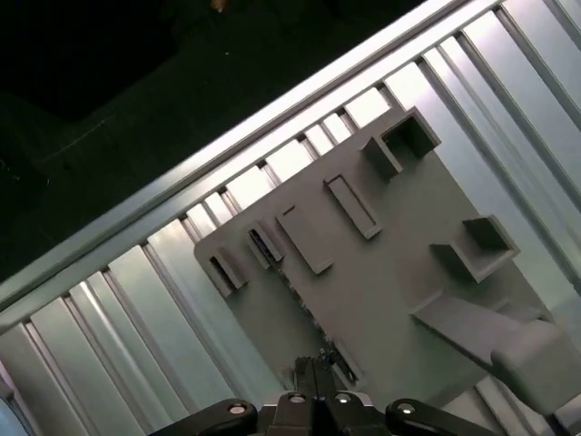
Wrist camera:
Comparing the spot at (451, 252) and the spot at (71, 317), the smaller distance from the camera belongs to the spot at (451, 252).
Along the camera's viewing axis, the spot at (432, 39) is 12 in out.
Looking through the camera, the spot at (304, 387) is about 5 in away.
The camera is separated from the spot at (261, 289) by 11 in.
From the spot at (467, 286) to the spot at (451, 252) it is 2 in.
